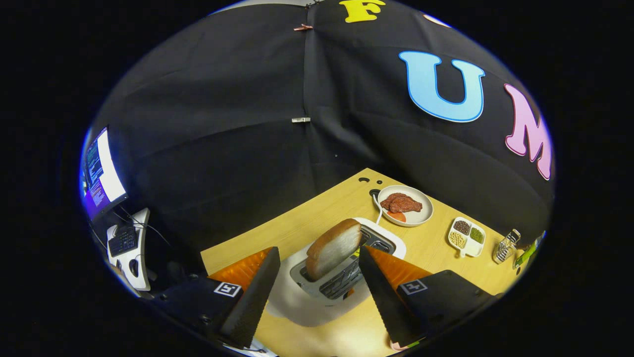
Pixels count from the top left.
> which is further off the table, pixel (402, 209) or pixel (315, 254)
Pixel (315, 254).
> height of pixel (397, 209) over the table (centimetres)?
2.5cm.
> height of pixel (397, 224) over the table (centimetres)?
0.0cm.
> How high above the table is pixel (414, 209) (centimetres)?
1.8cm.
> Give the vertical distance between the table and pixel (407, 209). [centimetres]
2.2cm.
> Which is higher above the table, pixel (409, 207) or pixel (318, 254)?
Pixel (318, 254).
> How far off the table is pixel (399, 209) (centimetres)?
2.4cm.
